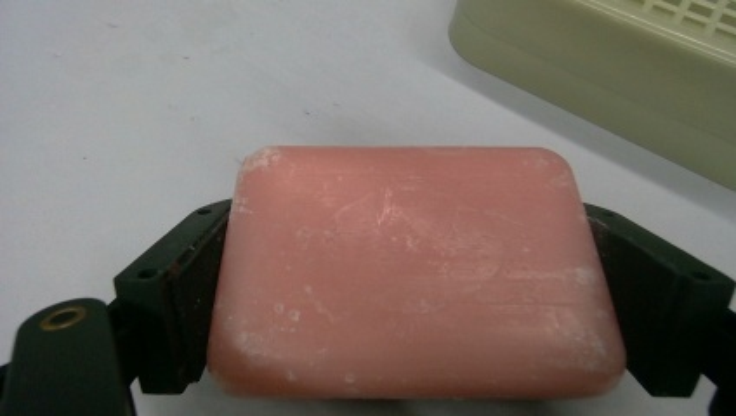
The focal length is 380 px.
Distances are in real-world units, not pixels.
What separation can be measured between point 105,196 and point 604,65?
15.1 centimetres

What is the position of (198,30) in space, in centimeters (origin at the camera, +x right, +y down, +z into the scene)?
(-6.5, -6.8, 14.4)

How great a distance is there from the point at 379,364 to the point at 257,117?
92 millimetres

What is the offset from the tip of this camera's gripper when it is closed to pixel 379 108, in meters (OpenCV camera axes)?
(-0.005, -0.040, 0.013)

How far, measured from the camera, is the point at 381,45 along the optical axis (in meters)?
0.139

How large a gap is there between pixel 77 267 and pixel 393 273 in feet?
0.293

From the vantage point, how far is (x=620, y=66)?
0.106 meters

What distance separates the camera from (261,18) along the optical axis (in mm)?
147

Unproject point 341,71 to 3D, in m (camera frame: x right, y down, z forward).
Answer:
(-0.009, -0.048, 0.133)

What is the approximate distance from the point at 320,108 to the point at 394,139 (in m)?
0.028

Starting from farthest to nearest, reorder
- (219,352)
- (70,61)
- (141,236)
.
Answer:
(70,61) > (141,236) > (219,352)

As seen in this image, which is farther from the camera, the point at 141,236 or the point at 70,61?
the point at 70,61

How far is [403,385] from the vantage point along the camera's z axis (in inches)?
2.42

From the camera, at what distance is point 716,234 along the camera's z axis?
105 millimetres

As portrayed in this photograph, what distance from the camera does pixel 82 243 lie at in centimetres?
10.4

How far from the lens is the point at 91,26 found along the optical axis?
0.145 metres

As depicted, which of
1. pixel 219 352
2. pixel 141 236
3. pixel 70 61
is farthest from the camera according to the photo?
pixel 70 61

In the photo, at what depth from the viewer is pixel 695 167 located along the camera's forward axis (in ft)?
0.370

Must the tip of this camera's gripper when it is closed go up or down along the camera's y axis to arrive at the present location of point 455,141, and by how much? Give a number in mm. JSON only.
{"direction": "up", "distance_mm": 28}

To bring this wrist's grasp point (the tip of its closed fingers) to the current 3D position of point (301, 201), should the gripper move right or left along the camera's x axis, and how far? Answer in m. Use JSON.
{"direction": "left", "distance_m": 0.022}

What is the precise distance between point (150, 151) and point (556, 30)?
0.421 ft

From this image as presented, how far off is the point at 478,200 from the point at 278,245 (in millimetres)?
40

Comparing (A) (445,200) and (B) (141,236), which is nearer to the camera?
(A) (445,200)

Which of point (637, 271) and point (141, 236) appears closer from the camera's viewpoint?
point (637, 271)

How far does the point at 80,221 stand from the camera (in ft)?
0.352

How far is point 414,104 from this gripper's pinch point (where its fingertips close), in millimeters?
44

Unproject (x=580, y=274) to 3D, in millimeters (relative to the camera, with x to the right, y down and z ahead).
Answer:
(39, 12, 68)
